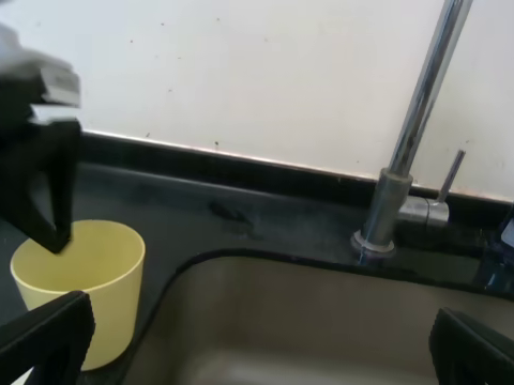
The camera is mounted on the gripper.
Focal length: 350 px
- Am I, at my fingertips, closer than 26 inches to the faucet seen at <413, 139>? Write 1 for yes and 0 for no.
- 1
